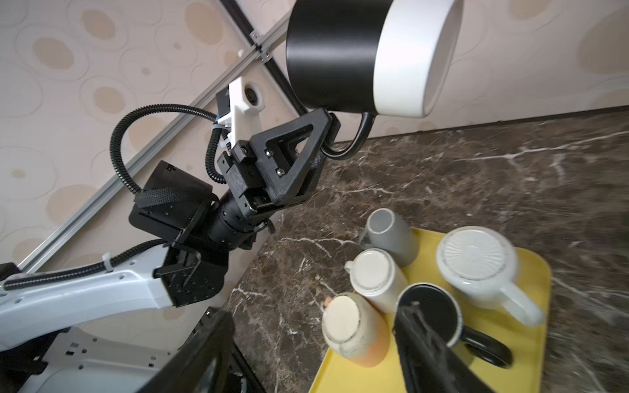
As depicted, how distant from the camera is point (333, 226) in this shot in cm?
62.3

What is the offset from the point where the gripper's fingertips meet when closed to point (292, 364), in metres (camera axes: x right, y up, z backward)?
(-0.043, -0.276, -0.355)

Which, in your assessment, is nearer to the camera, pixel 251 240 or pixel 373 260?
pixel 251 240

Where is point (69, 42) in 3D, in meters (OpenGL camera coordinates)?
(-0.544, 0.314, -0.490)

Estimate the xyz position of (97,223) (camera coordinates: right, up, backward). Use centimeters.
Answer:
(-53.1, -6.9, -53.8)

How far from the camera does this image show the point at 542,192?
14.90 inches

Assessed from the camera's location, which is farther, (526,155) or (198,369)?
(526,155)

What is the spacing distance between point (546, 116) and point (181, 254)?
2.378ft

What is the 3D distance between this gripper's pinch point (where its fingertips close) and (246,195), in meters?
0.133

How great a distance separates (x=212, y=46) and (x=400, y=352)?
0.846m

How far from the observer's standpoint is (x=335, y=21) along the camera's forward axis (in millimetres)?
147

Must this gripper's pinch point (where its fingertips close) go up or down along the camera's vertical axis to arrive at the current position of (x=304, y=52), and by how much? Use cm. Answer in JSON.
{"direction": "up", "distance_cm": 14.6}

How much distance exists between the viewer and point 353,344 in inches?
12.46

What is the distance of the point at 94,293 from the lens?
0.239m

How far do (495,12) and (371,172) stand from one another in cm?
40.0

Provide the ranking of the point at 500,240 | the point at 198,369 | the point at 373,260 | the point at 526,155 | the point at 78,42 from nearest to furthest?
the point at 198,369 → the point at 500,240 → the point at 373,260 → the point at 526,155 → the point at 78,42

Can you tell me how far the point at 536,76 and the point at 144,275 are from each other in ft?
2.435

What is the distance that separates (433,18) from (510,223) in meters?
0.393

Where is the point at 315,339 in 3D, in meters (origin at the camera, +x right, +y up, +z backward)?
(0.003, -0.281, -0.453)

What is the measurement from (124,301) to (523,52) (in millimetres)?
753

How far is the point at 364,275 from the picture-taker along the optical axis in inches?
15.03

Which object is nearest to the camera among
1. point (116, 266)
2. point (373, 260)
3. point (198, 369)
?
point (198, 369)

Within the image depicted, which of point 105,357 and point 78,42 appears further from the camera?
point 78,42

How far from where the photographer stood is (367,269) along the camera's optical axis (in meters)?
0.385

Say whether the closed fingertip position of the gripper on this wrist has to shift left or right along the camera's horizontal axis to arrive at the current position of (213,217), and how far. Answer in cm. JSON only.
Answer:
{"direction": "left", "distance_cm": 11.7}

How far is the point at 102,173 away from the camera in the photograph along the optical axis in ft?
1.776

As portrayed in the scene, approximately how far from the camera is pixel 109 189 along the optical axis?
539mm
